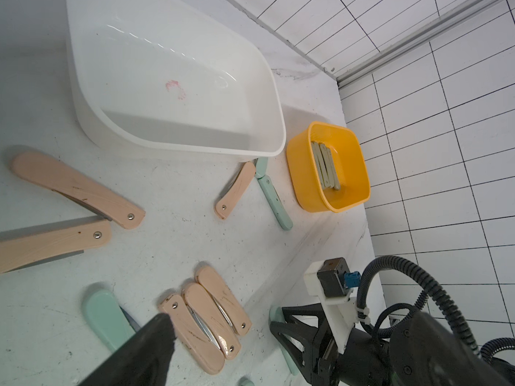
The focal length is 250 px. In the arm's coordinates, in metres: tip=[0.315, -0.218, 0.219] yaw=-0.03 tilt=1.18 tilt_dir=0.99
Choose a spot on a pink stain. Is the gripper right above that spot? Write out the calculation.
Pink stain: at (176, 85)
Spot straight below the gripper: (105, 315)
Error right in the image ≈ 0.012 m
Error up in the image ≈ 0.246 m
Image right, in the arm's axes = (cos(yaw), sin(yaw)) = (cos(-0.03), sin(-0.03)) = (1.000, -0.030)
Image up, in the arm's axes = (-sin(yaw), cos(yaw)) = (0.030, 1.000)
Move = error right · image right + error up · image up = 0.012 · (1.000, -0.030) + 0.246 · (0.030, 1.000) = (0.019, 0.246) m
New position = tip + move = (0.315, -0.218) + (0.019, 0.246) = (0.334, 0.028) m
Distance to move = √(0.019² + 0.246²) = 0.247 m
Lined up (within 0.02 m)? 0.247 ≥ 0.02, so no
